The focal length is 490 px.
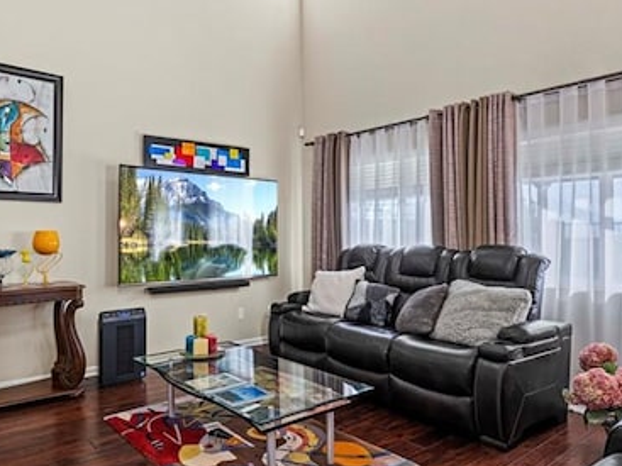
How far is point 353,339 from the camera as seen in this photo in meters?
3.47

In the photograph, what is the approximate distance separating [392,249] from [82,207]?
2.64 meters

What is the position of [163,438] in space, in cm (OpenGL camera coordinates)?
(-85, -118, -271)

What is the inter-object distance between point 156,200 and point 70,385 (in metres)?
1.64

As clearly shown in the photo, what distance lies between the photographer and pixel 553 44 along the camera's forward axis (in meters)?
3.74

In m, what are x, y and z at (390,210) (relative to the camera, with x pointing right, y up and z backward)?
(0.72, 0.20, -4.73)

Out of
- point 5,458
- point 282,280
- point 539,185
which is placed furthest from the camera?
point 282,280

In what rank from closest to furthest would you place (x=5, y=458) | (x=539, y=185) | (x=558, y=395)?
(x=5, y=458)
(x=558, y=395)
(x=539, y=185)

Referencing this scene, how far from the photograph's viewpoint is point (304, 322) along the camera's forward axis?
3.88 metres

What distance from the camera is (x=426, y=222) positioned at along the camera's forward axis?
14.7 feet

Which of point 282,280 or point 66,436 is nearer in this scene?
point 66,436

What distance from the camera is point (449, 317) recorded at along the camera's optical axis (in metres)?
3.29

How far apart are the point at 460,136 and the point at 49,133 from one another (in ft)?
10.7

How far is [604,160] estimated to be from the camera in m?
3.48

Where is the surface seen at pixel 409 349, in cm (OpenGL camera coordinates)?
(59, -73, -313)

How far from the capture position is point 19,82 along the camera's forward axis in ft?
11.4

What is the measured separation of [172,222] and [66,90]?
1.38 m

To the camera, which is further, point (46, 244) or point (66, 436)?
point (46, 244)

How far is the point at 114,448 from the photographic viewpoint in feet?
8.42

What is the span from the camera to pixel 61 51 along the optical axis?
12.2 ft

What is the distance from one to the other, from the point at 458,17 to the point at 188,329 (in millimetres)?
3607

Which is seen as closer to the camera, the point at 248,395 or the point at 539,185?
the point at 248,395

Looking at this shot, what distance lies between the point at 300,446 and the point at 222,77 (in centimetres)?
358
